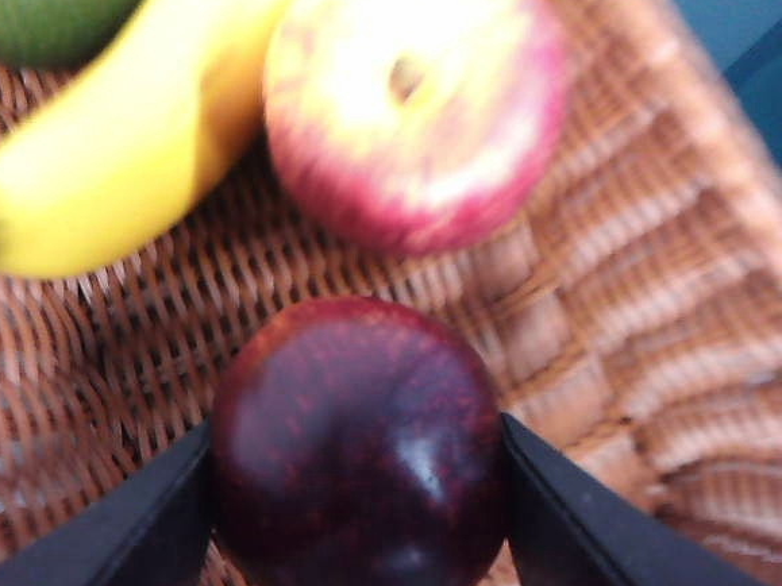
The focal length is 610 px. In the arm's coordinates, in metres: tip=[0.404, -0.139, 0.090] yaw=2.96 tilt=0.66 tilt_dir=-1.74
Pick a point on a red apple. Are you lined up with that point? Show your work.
Red apple: at (411, 97)
Spot straight below the gripper: (365, 434)
Gap right in the image ≈ 0.011 m
Gap up in the image ≈ 0.067 m
Image right, in the arm's axes = (cos(yaw), sin(yaw)) = (cos(2.96), sin(2.96)) = (-0.984, 0.181)
Image up, in the arm's axes = (-sin(yaw), cos(yaw)) = (-0.181, -0.984)
Move = gap right × image right + gap up × image up = 0.011 × (-0.984, 0.181) + 0.067 × (-0.181, -0.984) = (-0.023, -0.064) m
New position = tip + move = (0.404, -0.139) + (-0.023, -0.064) = (0.381, -0.203) m
Length of the move = √((-0.023)² + (-0.064)²) = 0.068 m
Lined up (within 0.02 m)? 0.068 ≥ 0.02, so no
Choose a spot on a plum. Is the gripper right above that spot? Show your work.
Plum: at (357, 455)
Spot straight below the gripper: (365, 434)
Gap right in the image ≈ -0.001 m
Gap up in the image ≈ -0.005 m
Image right, in the arm's axes = (cos(yaw), sin(yaw)) = (cos(2.96), sin(2.96)) = (-0.984, 0.181)
Image up, in the arm's axes = (-sin(yaw), cos(yaw)) = (-0.181, -0.984)
Move = gap right × image right + gap up × image up = -0.001 × (-0.984, 0.181) + (-0.005) × (-0.181, -0.984) = (0.002, 0.005) m
New position = tip + move = (0.404, -0.139) + (0.002, 0.005) = (0.406, -0.134) m
Length of the move = √(0.002² + 0.005²) = 0.005 m
Lined up (within 0.02 m)? 0.005 < 0.02, so yes
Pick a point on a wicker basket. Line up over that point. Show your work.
Wicker basket: at (620, 300)
Spot straight below the gripper: (365, 434)
Gap right in the image ≈ 0.068 m
Gap up in the image ≈ 0.036 m
Image right, in the arm's axes = (cos(yaw), sin(yaw)) = (cos(2.96), sin(2.96)) = (-0.984, 0.181)
Image up, in the arm's axes = (-sin(yaw), cos(yaw)) = (-0.181, -0.984)
Move = gap right × image right + gap up × image up = 0.068 × (-0.984, 0.181) + 0.036 × (-0.181, -0.984) = (-0.073, -0.023) m
New position = tip + move = (0.404, -0.139) + (-0.073, -0.023) = (0.331, -0.162) m
Length of the move = √((-0.073)² + (-0.023)²) = 0.077 m
Lined up to begin with (within 0.02 m)? 0.077 ≥ 0.02, so no
